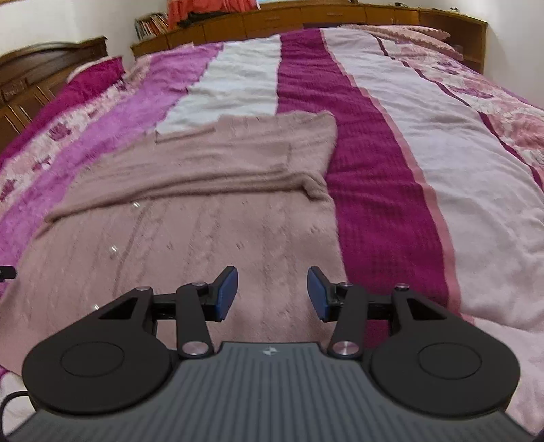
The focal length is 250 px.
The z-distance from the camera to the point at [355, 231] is 0.218 m.
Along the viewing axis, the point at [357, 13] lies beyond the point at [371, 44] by 0.968 m.
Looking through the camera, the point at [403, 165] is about 0.267 m away.
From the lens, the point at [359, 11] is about 1.701 m away.
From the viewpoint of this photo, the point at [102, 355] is 0.045 m away.
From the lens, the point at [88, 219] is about 0.290 m away.
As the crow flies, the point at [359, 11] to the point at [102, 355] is 2.669 m.
